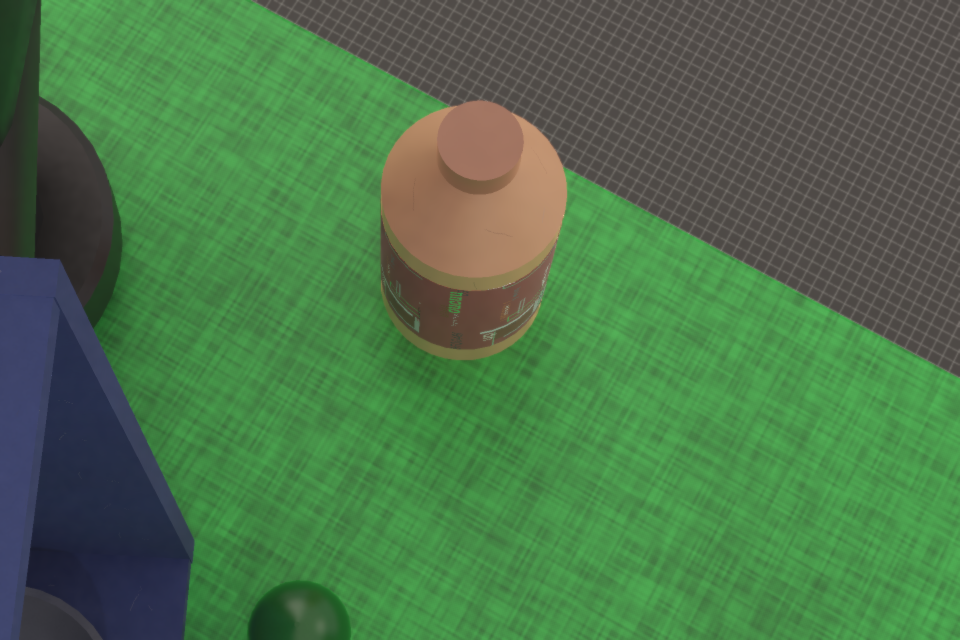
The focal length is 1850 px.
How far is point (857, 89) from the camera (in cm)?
149.6
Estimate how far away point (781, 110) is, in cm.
148.7
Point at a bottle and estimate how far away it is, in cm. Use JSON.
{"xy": [469, 229], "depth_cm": 65.7}
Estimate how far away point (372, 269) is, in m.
0.78
